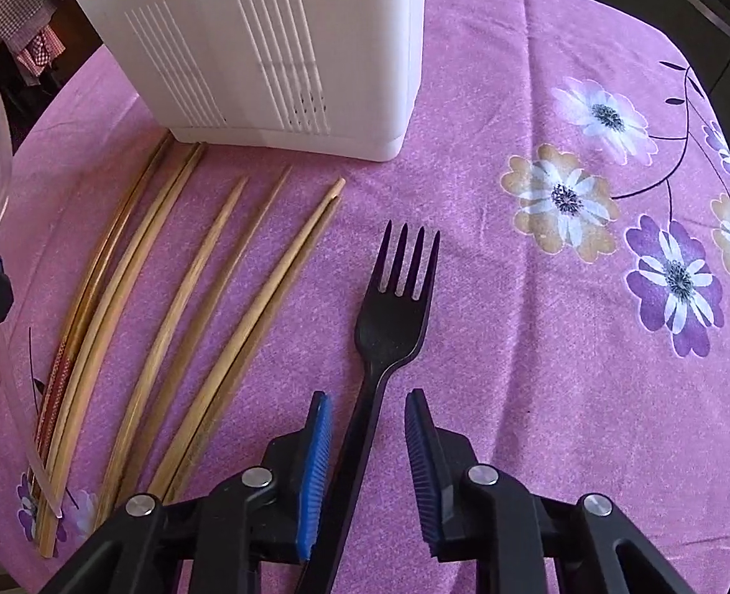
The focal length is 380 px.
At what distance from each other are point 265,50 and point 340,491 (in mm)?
161

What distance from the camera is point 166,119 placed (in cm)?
16.8

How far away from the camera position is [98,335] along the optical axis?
0.151 m

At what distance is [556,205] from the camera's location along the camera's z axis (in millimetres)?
159

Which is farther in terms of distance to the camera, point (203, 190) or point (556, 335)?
point (203, 190)

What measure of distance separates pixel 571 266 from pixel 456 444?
9.9 cm

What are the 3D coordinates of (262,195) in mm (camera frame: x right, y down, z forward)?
(-48, -48, 173)

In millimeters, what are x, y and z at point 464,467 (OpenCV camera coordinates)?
(24, 41, 84)

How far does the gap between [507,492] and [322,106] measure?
0.147m

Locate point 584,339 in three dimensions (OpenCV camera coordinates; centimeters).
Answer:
(8.9, 1.7, 13.8)

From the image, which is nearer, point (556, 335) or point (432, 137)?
point (556, 335)

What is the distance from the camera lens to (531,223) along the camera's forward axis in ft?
0.517

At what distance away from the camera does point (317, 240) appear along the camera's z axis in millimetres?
160

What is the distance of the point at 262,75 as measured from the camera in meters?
0.130

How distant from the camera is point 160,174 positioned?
0.606 ft

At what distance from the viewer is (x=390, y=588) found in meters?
0.111

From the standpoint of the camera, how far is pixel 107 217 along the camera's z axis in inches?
7.05

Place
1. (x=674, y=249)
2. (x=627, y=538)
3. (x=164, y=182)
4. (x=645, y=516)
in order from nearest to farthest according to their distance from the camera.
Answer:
(x=627, y=538)
(x=645, y=516)
(x=674, y=249)
(x=164, y=182)

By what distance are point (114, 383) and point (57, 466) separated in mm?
59

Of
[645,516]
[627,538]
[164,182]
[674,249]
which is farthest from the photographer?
[164,182]

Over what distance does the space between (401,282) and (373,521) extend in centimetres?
9.1

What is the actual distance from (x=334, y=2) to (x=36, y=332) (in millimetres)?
219

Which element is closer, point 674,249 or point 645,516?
point 645,516
